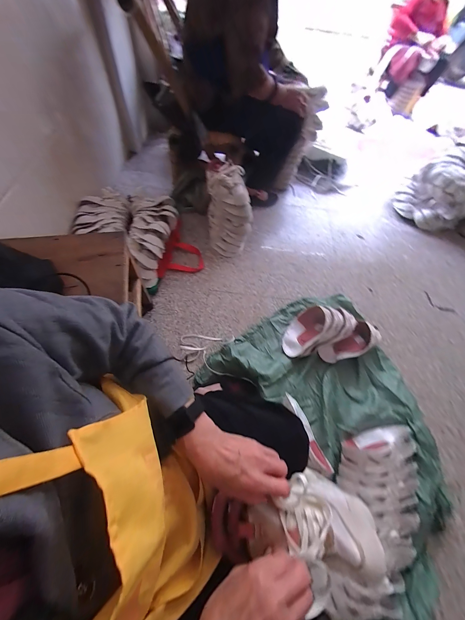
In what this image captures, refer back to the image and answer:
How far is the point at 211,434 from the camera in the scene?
1.136ft

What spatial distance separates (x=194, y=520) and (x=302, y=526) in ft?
0.50

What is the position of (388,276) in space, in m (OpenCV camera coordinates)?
(0.675, -0.152, 1.040)

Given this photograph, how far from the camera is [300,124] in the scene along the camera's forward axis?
0.87m

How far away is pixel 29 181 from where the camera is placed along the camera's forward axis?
0.61m

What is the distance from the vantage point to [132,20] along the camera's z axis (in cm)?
53.0

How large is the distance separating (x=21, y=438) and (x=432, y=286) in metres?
1.35

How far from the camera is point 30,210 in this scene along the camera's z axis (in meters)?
0.65

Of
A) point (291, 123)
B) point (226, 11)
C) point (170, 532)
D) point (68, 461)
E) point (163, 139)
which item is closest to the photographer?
point (68, 461)

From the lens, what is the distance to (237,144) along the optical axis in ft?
3.03

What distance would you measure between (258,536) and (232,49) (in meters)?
1.16

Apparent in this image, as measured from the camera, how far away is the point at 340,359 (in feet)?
2.74

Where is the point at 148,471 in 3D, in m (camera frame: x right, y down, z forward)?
(-0.092, 0.172, 0.261)

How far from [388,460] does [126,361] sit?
0.71 meters

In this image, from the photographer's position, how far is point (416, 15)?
1.25 metres

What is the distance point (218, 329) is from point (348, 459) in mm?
540

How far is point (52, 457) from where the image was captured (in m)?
0.18

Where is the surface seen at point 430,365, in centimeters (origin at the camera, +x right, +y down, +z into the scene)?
(69.1, 18.9, 86.8)

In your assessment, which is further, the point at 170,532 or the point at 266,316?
the point at 266,316

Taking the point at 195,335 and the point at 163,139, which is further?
the point at 163,139

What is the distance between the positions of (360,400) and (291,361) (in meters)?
0.24

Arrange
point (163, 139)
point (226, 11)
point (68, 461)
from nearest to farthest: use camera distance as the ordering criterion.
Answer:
point (68, 461), point (226, 11), point (163, 139)
